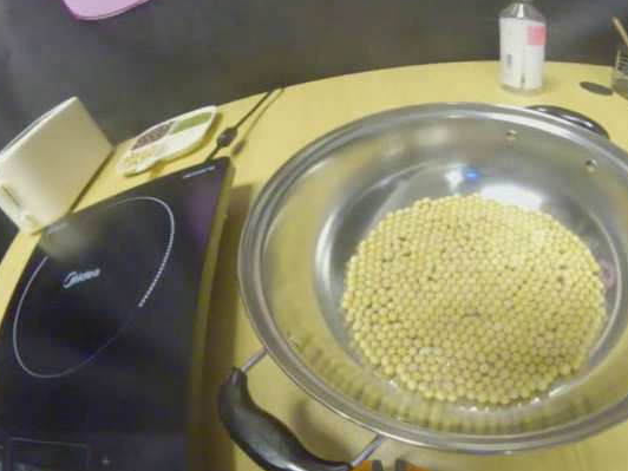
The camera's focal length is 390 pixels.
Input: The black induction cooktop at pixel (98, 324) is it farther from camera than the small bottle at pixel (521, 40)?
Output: No.
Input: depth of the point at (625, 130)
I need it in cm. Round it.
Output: Approximately 35 cm.
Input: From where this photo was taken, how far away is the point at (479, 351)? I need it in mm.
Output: Approximately 201 mm.
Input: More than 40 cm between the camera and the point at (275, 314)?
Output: No.
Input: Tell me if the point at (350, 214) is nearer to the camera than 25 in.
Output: Yes.
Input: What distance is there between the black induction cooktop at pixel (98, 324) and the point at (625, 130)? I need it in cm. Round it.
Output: Approximately 61 cm.
